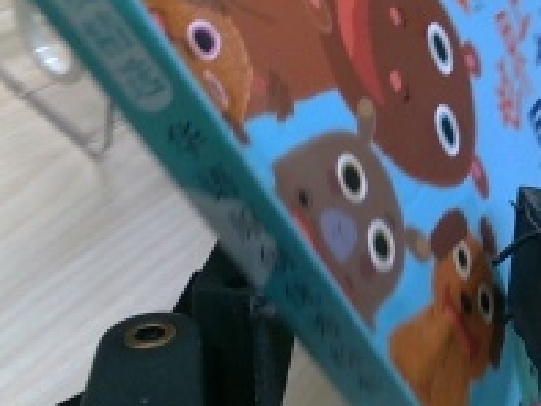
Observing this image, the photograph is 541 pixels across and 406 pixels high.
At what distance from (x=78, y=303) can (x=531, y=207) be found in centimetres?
19.1

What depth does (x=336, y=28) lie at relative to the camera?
0.276ft

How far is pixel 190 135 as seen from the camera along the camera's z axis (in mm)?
82

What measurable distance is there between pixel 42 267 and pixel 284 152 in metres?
0.194

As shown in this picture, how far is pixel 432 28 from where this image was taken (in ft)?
0.375

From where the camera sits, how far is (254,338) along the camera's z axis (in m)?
0.076

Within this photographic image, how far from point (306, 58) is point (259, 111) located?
12 mm

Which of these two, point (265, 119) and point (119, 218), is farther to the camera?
point (119, 218)

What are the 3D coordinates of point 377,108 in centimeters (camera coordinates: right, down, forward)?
(1.6, -1.4, 8.6)

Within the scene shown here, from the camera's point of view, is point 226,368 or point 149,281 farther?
point 149,281

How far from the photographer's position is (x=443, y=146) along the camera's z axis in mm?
102

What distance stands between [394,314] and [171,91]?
41 mm

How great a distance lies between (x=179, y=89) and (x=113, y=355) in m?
0.033

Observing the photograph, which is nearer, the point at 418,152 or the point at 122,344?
the point at 122,344

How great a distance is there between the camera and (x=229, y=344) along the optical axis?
7.6 cm

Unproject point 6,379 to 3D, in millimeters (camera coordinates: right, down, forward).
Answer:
(-90, 62, 221)

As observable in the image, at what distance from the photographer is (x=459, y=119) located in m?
0.114

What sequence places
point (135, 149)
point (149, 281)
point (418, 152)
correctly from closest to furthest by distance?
point (418, 152) → point (149, 281) → point (135, 149)

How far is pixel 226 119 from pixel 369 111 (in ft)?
0.067

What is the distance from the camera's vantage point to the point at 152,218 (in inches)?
10.85

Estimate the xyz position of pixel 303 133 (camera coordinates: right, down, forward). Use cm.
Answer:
(0.5, -1.0, 8.1)

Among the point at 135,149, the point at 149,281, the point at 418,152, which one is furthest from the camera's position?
the point at 135,149

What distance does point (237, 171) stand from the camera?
8.3 centimetres
